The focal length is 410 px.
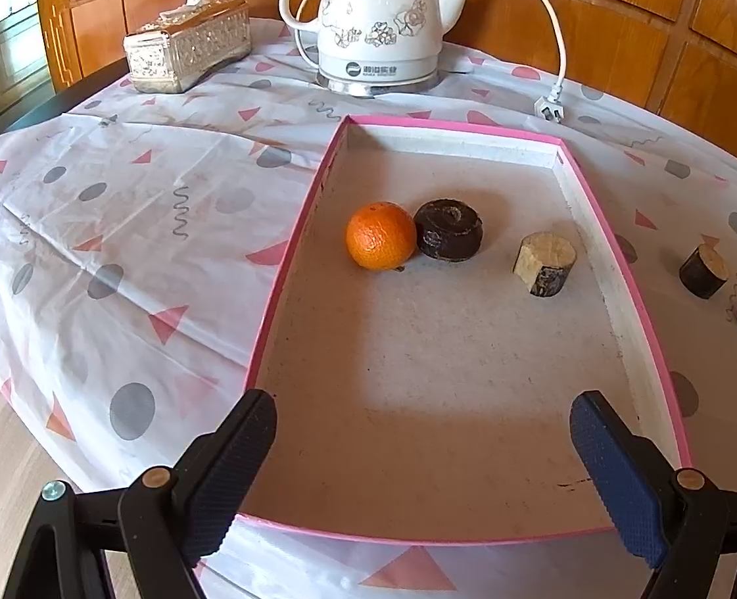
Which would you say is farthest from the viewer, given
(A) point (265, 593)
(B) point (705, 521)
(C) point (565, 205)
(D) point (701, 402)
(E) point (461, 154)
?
(E) point (461, 154)

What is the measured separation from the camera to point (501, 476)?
155mm

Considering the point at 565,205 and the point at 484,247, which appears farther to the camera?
the point at 565,205

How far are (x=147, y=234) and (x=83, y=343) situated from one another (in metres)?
0.096

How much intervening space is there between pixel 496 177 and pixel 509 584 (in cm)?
27.8

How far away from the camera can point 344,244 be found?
0.245 m

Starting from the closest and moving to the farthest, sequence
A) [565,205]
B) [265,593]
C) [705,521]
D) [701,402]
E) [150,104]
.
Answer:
[705,521]
[265,593]
[701,402]
[565,205]
[150,104]

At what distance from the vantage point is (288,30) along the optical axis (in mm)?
548

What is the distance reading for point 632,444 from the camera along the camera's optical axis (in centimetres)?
7.4

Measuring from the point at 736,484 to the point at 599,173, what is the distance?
28.9 cm

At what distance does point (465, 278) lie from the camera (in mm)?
228

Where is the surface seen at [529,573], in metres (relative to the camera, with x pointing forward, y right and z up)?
(0.128, 0.061, -0.113)

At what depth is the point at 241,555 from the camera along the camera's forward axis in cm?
14.2

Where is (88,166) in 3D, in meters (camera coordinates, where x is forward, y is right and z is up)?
(0.336, -0.303, 0.132)

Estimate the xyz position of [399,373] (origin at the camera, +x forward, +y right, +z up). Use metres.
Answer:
(0.189, 0.014, -0.035)

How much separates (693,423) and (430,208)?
0.201 metres

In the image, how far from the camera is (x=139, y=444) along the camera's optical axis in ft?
0.545

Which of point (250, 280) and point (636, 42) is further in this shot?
point (636, 42)

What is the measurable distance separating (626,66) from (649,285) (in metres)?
0.345

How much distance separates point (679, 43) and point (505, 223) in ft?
1.294

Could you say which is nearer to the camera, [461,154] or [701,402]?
[701,402]

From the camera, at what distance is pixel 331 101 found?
388 mm

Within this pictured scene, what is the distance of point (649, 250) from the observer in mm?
255
